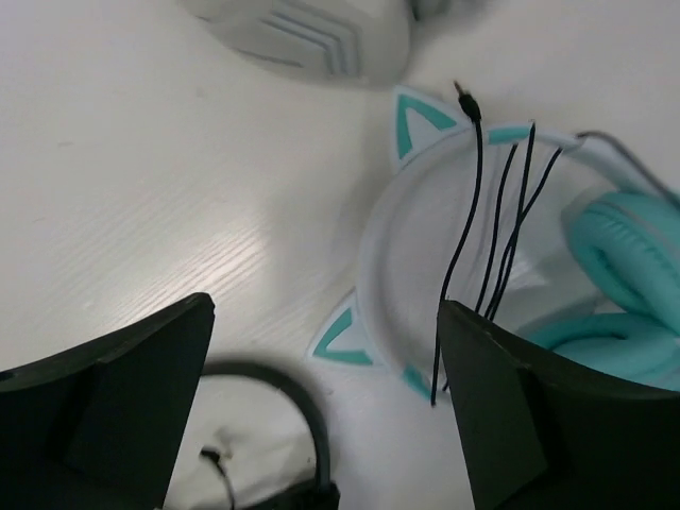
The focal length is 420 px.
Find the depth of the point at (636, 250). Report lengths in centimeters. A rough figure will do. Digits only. 21
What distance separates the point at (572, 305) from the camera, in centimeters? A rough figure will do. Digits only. 28
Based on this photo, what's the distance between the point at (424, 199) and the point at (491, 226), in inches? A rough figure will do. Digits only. 2
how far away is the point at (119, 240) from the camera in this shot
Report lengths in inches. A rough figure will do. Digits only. 10
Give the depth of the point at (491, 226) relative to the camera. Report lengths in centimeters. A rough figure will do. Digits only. 27
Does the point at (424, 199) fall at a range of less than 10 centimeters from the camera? No.
